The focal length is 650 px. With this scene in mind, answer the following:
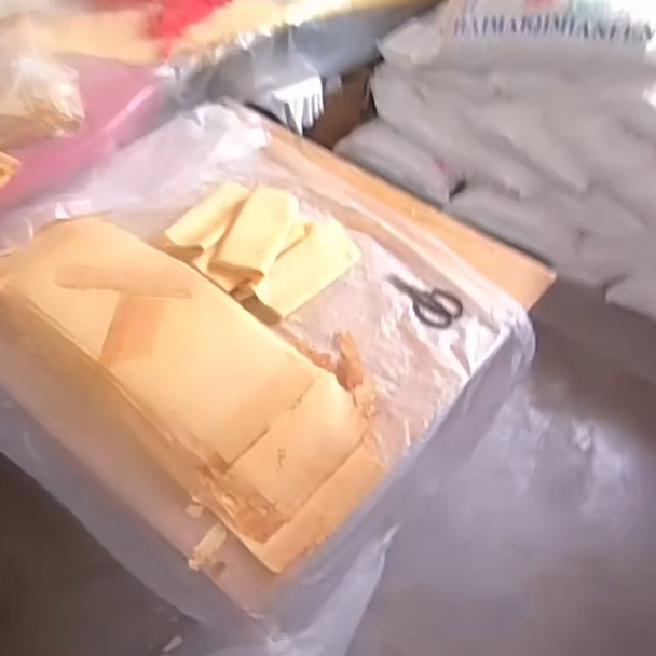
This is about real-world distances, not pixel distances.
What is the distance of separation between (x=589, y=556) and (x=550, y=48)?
1.449 meters

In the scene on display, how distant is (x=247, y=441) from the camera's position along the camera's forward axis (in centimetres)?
104.0

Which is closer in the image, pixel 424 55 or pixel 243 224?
pixel 243 224

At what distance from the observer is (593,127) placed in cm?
209.5

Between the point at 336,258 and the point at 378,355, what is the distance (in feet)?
0.837

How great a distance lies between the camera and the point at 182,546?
964 millimetres

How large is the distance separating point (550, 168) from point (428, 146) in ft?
1.364

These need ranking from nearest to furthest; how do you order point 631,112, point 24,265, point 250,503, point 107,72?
1. point 250,503
2. point 24,265
3. point 107,72
4. point 631,112

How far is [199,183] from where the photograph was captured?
5.071 ft

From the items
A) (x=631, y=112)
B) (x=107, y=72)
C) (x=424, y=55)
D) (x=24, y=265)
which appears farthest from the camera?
(x=424, y=55)

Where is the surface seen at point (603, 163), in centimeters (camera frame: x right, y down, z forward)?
(83.4, -50.1, 212.3)

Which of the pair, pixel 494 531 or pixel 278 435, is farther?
pixel 494 531

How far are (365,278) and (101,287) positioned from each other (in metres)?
0.545

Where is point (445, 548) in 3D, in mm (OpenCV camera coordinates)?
(271, 525, 1552)

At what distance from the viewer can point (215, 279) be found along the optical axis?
128.5 cm

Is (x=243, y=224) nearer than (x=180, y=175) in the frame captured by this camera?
Yes

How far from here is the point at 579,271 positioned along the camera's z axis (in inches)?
91.48

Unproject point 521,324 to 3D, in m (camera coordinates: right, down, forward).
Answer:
(0.395, -0.005, 1.400)

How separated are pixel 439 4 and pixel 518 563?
1835 mm

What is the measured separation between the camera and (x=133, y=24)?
1.708 m

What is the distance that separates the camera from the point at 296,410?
110.9cm

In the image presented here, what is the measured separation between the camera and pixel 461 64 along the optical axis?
219.7 centimetres

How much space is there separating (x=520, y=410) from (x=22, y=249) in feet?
4.460
